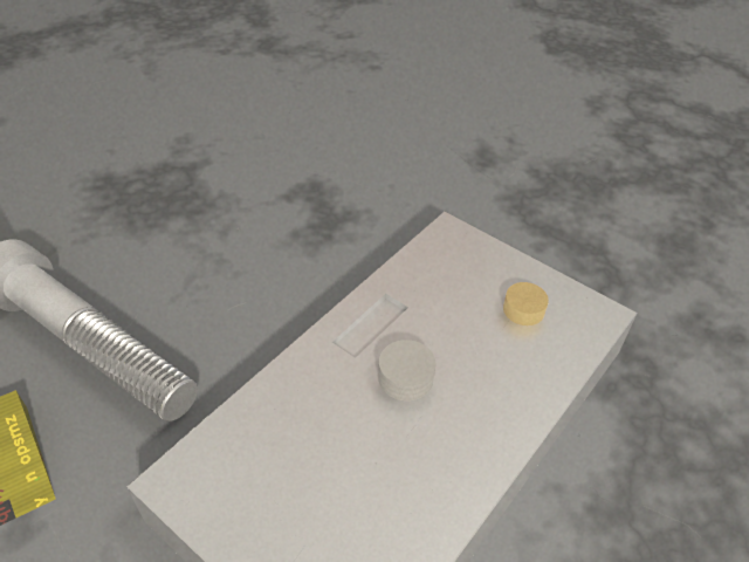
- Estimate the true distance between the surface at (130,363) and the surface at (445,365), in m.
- 0.13 m
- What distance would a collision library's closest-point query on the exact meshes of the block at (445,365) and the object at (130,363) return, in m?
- 0.02 m
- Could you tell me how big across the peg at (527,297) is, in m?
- 0.02 m
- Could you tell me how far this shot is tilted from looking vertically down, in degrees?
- 43°
